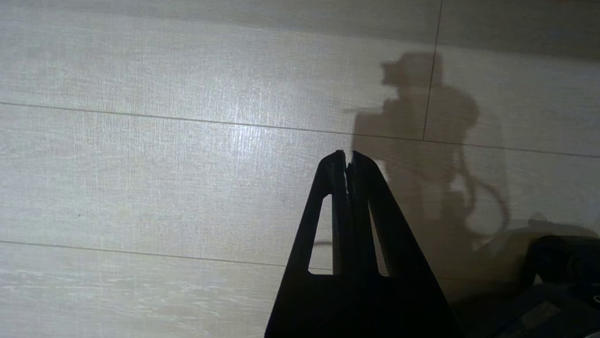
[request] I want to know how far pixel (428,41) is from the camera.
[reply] 19.0 inches
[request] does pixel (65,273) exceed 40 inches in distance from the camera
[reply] No
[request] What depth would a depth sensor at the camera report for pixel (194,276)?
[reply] 21.6 inches
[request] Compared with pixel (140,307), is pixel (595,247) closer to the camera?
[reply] Yes
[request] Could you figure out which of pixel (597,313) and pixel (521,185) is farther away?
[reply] Pixel (521,185)
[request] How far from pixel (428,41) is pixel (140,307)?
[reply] 21.8 inches
